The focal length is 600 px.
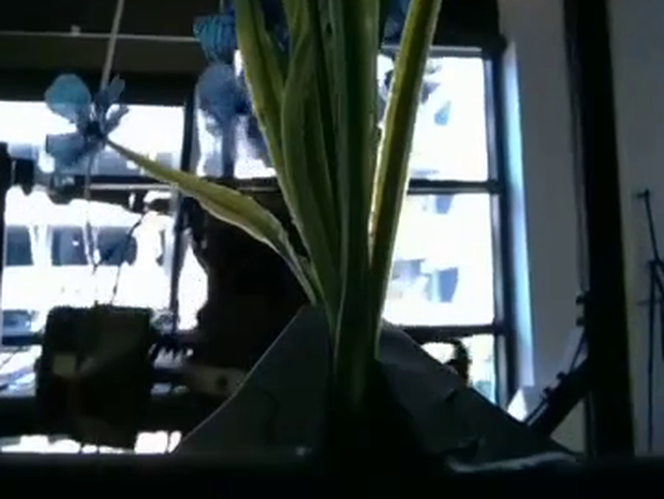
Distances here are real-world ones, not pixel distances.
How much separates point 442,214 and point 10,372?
2865mm

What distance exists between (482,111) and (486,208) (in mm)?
581

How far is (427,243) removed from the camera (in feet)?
11.461

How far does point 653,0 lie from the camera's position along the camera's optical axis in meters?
3.300

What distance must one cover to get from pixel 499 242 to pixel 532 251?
0.227 m

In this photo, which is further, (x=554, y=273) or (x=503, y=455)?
(x=554, y=273)

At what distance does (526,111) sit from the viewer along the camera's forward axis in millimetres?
3444

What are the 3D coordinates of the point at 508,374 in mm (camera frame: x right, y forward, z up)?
(984, 3460, -700)

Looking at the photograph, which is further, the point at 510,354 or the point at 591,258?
the point at 510,354

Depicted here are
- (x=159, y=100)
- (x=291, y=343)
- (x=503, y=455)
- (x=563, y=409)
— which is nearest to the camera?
(x=503, y=455)

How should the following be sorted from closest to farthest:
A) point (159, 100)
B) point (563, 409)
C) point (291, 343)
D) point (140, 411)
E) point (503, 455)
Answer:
point (503, 455)
point (291, 343)
point (140, 411)
point (563, 409)
point (159, 100)

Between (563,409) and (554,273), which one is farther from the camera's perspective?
(554,273)

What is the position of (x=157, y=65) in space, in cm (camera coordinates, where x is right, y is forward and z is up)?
(-93.8, 308.5, 98.6)

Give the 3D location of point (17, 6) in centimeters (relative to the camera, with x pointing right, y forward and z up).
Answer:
(-162.9, 289.7, 125.7)

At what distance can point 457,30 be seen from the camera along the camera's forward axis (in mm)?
3561

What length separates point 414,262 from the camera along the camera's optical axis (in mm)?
3475

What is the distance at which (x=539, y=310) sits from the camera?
3363 mm

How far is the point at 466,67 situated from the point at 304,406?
3.754 metres

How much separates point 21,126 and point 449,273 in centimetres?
247.8

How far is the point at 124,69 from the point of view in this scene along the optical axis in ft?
10.013

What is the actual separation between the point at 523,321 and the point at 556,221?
1.923 ft

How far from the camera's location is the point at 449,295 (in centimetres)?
350.3

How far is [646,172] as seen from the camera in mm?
3384
